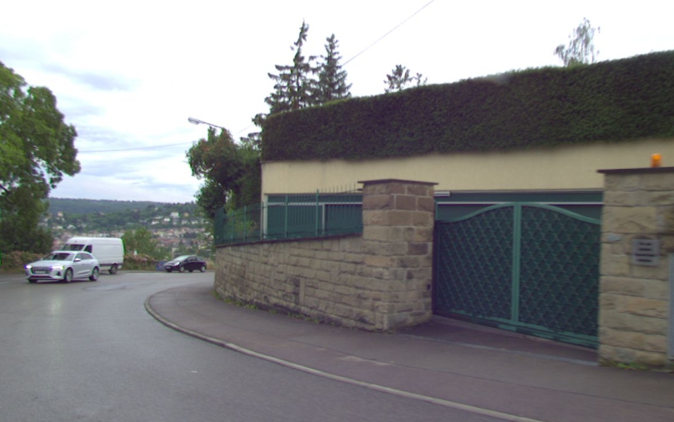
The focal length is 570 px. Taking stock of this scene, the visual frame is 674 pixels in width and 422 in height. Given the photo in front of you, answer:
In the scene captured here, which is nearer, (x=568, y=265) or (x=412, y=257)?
(x=568, y=265)

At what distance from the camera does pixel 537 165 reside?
42.7ft

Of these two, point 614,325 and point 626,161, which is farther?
point 626,161

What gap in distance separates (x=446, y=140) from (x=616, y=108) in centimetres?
403

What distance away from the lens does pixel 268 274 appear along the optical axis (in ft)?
47.6

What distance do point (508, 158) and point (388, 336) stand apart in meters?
5.76

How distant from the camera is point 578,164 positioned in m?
12.4

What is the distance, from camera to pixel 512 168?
529 inches

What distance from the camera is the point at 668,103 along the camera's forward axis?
36.6 ft

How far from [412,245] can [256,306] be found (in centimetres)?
623

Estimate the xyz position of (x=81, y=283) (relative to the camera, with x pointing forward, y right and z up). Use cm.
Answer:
(3076, -1357, -375)

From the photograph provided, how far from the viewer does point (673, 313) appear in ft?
21.2

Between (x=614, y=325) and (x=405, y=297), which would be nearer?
(x=614, y=325)

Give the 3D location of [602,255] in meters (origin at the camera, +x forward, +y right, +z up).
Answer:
(8.03, 3.82, -0.63)

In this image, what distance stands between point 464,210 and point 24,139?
98.9 feet

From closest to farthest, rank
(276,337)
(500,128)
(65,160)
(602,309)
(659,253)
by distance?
1. (659,253)
2. (602,309)
3. (276,337)
4. (500,128)
5. (65,160)

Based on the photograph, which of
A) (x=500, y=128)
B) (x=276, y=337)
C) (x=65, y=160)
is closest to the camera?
(x=276, y=337)

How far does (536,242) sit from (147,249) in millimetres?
65140

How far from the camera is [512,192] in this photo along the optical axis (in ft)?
44.0

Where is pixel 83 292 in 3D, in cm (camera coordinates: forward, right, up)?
(3124, -1369, -429)

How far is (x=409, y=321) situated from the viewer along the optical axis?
10.4 metres

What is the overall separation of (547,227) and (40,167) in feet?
107

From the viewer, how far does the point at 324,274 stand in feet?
39.2
